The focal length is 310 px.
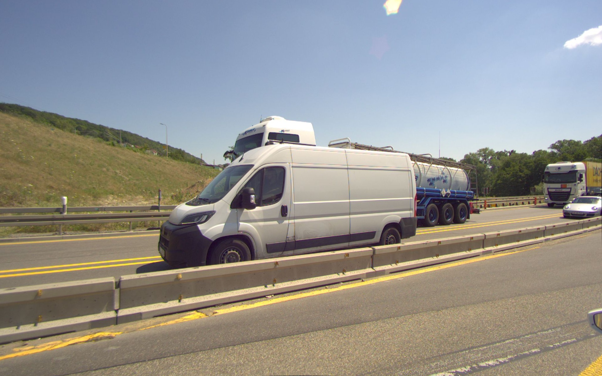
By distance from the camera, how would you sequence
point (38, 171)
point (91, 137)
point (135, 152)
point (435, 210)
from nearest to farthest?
1. point (435, 210)
2. point (38, 171)
3. point (91, 137)
4. point (135, 152)

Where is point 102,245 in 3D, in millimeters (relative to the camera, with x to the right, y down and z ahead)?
(-5357, 1413, 8221)

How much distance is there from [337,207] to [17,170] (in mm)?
19466

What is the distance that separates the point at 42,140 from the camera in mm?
26368

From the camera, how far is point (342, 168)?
667cm

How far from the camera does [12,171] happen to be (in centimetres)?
1658

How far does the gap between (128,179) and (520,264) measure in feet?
113

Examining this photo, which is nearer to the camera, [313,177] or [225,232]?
[225,232]

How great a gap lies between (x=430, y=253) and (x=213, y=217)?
182 inches

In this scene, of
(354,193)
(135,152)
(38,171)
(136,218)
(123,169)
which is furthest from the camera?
(135,152)

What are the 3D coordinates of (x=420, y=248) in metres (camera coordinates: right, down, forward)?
(2.50, 1.20, 6.56)

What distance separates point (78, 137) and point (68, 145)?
8726mm

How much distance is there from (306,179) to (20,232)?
1062 cm

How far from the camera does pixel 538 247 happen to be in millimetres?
8474

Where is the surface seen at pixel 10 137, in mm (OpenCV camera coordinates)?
(-20738, -3624, 21870)

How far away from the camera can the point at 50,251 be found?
723 cm

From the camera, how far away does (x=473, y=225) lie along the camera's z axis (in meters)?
13.5

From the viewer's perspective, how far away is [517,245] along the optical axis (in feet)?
28.3

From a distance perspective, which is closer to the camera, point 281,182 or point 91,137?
point 281,182

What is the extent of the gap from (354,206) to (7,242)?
9370 millimetres

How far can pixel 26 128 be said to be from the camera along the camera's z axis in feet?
88.6

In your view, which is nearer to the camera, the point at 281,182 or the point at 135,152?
the point at 281,182

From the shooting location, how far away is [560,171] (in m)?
29.4
